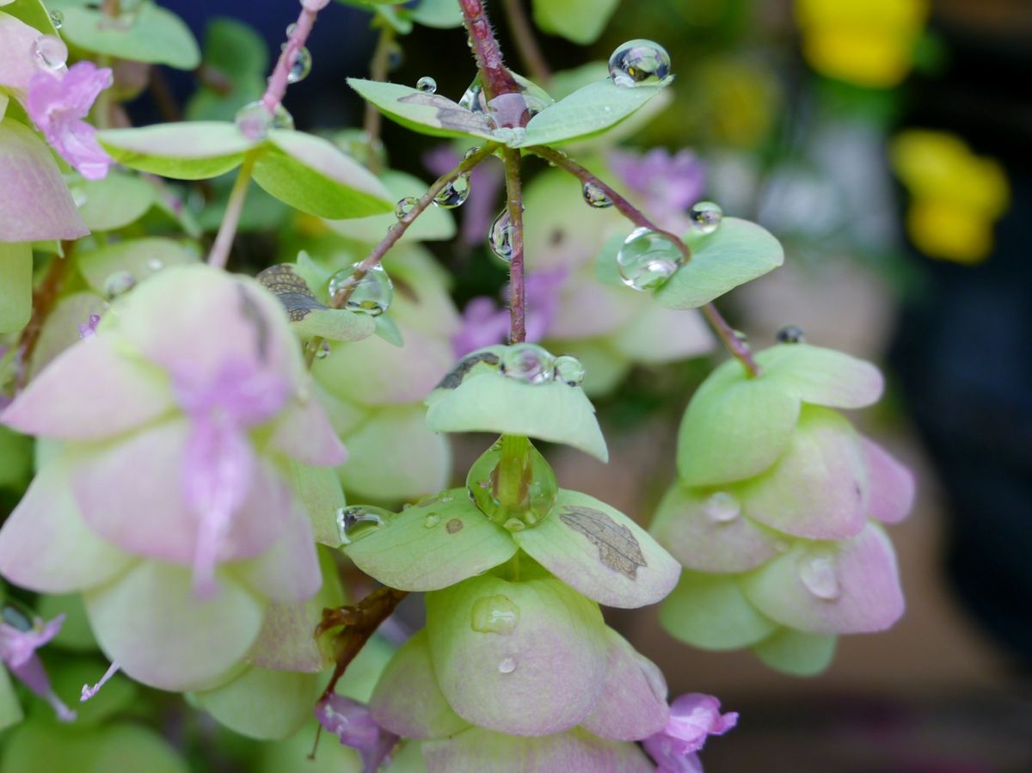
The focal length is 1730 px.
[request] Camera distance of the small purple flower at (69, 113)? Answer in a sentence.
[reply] From the viewpoint of this photo, the small purple flower at (69, 113) is 0.128 m away.
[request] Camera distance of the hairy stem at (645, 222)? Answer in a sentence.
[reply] From the viewpoint of this photo, the hairy stem at (645, 222) is 0.135 m away.
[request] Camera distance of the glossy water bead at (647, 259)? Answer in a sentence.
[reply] From the viewpoint of this photo, the glossy water bead at (647, 259) is 0.146 m away.
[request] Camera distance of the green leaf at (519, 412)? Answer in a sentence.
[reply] From the viewpoint of this photo, the green leaf at (519, 412) is 0.123 m away.
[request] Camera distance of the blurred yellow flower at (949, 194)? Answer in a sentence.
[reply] From the viewpoint of this photo, the blurred yellow flower at (949, 194) is 0.433 m away.
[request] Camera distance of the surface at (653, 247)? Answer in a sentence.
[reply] From the viewpoint of this photo, the surface at (653, 247) is 0.146 m away.
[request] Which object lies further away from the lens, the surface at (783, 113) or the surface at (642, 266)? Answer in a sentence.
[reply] Of the surface at (783, 113) and the surface at (642, 266), the more remote from the camera is the surface at (783, 113).
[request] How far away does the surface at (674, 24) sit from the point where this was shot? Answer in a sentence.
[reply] The scene depth at the surface at (674, 24) is 0.329 m.
